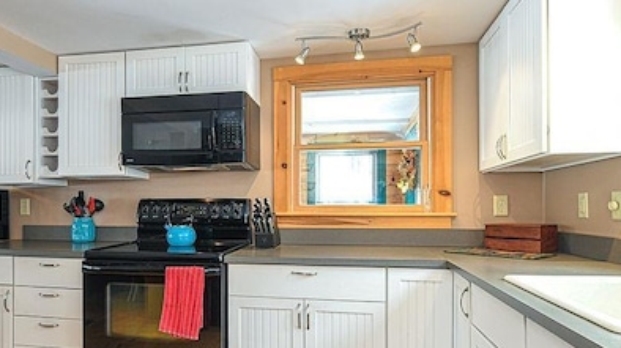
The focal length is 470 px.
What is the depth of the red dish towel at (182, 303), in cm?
223.8
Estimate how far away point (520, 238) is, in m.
2.297
